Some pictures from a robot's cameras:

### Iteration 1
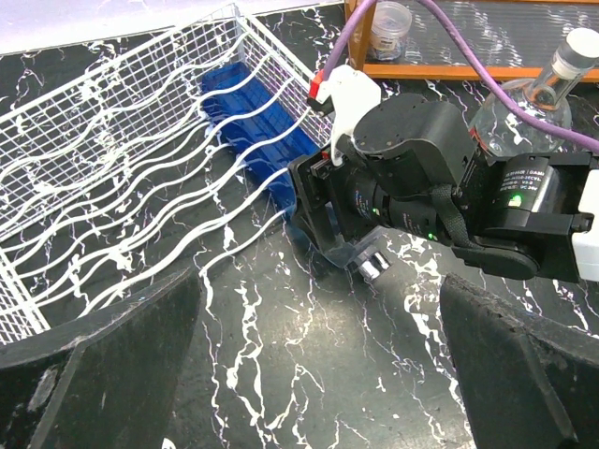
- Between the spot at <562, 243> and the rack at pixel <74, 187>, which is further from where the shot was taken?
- The rack at pixel <74, 187>.

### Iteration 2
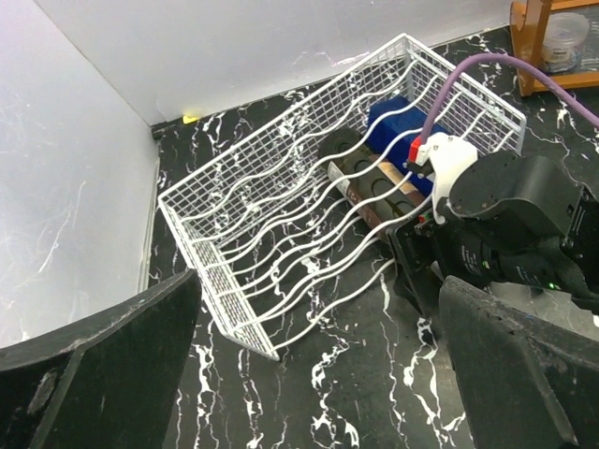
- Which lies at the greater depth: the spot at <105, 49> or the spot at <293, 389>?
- The spot at <105, 49>.
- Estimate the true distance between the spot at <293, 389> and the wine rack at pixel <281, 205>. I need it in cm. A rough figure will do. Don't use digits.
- Twenty-six centimetres.
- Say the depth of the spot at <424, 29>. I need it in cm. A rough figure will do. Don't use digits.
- Sixty-nine centimetres.
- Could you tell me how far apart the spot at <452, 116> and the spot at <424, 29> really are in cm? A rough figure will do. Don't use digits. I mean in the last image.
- Twenty-seven centimetres.
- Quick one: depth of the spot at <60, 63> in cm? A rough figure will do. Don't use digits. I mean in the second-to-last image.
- Sixty centimetres.

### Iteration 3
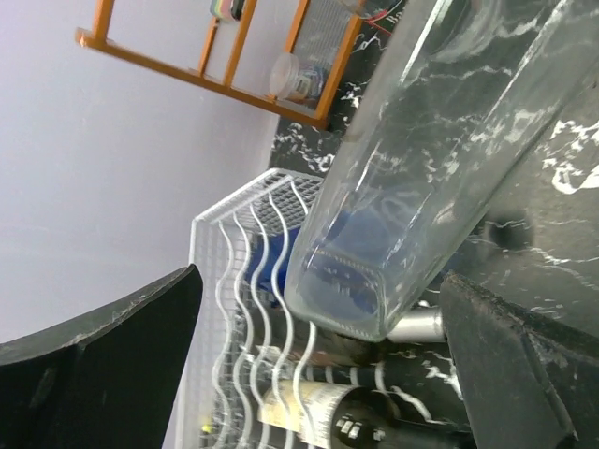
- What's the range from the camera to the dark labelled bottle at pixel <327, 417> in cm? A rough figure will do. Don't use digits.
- Thirty-six centimetres.
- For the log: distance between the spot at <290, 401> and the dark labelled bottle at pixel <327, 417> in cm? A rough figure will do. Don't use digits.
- Six centimetres.
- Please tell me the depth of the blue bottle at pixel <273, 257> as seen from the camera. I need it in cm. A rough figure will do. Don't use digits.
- Fifty centimetres.
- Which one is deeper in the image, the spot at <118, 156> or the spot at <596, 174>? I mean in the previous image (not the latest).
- The spot at <118, 156>.
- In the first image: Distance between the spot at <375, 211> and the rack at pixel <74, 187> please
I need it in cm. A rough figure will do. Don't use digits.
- Thirty-nine centimetres.

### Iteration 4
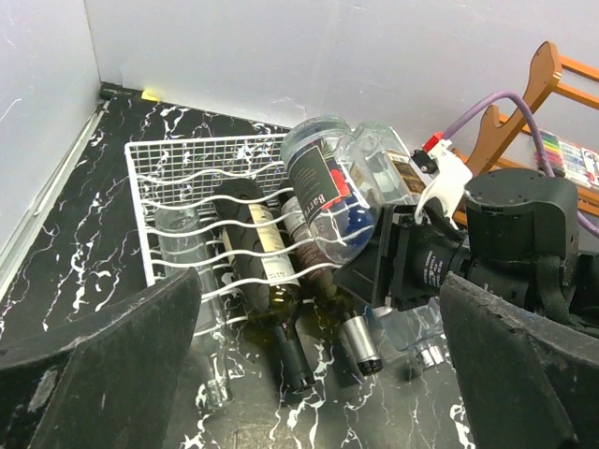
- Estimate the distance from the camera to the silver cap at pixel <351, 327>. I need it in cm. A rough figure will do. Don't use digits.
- Fifty centimetres.
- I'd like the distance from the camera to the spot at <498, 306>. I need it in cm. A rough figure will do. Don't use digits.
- Ten centimetres.
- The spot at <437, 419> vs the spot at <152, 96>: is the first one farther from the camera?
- No.
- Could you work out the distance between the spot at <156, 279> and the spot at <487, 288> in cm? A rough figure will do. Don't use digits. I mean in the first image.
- Thirty-nine centimetres.
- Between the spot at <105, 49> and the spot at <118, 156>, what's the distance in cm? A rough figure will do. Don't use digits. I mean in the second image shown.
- Seventeen centimetres.
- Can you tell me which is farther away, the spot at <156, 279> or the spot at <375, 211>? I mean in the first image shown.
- The spot at <156, 279>.
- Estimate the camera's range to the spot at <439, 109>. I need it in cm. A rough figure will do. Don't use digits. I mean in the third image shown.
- Twelve centimetres.
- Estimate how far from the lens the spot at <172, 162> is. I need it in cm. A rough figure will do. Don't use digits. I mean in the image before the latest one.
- Sixty-seven centimetres.
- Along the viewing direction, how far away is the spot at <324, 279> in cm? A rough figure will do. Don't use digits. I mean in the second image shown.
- Fifty-four centimetres.
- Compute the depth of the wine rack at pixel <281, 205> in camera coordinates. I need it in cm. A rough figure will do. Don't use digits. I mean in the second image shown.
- Sixty-two centimetres.
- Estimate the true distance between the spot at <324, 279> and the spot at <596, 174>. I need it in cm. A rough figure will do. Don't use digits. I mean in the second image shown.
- Thirty-seven centimetres.
